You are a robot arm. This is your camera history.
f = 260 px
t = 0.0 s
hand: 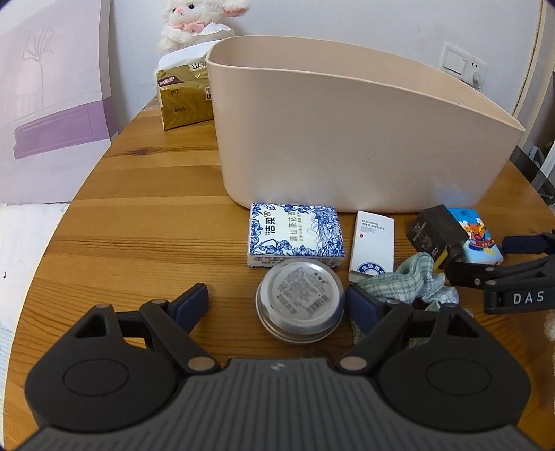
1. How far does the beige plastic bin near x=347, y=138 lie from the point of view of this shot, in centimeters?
The depth is 14.6 centimeters.
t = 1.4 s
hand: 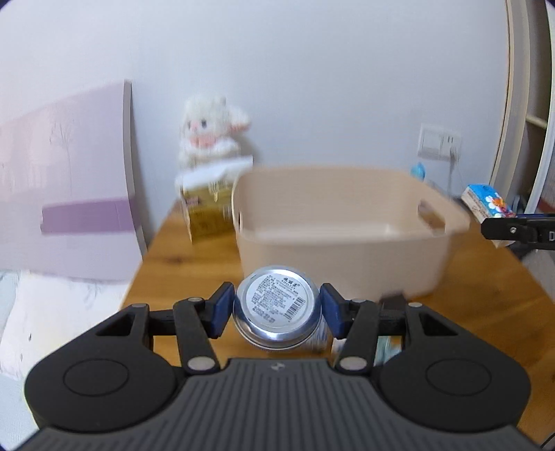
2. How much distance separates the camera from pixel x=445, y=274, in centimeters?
Pixel x=445, y=274 sits about 34.9 centimeters away.
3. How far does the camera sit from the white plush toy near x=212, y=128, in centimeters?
About 49.0 centimeters.
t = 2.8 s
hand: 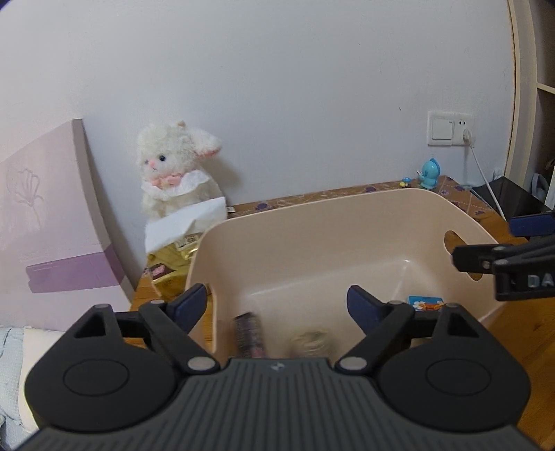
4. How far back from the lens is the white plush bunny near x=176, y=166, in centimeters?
That's 39.7 centimeters.
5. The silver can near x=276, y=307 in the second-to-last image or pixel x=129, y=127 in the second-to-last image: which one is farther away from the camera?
Probably pixel x=129, y=127 in the second-to-last image.
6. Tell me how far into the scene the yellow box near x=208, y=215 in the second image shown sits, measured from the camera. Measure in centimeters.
The yellow box near x=208, y=215 in the second image shown sits about 40.9 centimeters away.
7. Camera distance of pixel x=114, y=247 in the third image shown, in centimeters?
Looks like 56.1 centimeters.
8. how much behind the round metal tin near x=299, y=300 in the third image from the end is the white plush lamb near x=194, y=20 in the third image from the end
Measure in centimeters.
Around 17.8 centimeters, I think.
